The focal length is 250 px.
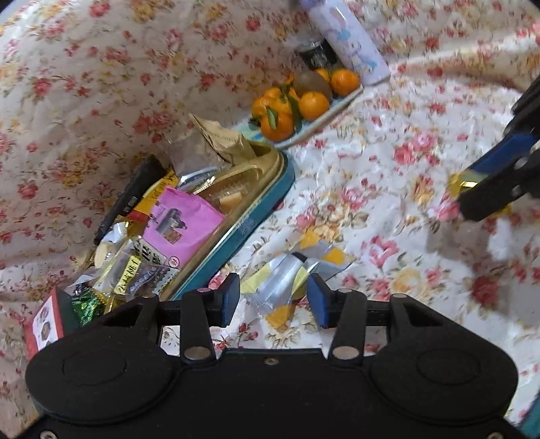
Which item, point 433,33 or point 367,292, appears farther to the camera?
point 433,33

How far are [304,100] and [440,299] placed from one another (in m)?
0.269

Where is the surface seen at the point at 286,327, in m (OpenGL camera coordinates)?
(0.010, -0.075, -0.165)

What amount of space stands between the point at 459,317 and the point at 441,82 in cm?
32.7

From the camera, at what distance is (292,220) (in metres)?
0.221

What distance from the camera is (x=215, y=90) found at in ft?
1.072

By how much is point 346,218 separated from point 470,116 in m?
0.209

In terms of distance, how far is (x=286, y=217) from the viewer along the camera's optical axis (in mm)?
227

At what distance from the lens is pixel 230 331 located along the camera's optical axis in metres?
0.176

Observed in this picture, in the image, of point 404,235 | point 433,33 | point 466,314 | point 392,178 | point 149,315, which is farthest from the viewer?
point 433,33

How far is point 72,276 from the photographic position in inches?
10.99

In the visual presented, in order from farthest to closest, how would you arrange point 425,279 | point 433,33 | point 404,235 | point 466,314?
point 433,33 > point 404,235 > point 425,279 > point 466,314

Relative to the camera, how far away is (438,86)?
0.866ft

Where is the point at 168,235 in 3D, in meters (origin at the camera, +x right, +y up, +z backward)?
(-0.096, -0.014, -0.219)

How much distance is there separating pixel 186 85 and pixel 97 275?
26.3 cm

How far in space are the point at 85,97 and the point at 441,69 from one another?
477 mm

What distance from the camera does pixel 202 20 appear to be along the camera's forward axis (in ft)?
0.796

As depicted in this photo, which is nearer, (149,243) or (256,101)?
(149,243)

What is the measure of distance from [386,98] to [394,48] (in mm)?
146

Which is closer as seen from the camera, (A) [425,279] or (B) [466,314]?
(B) [466,314]

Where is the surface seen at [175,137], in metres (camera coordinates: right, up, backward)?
(-0.140, 0.118, -0.330)

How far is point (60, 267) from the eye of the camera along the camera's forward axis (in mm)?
264

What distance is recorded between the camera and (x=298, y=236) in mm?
205
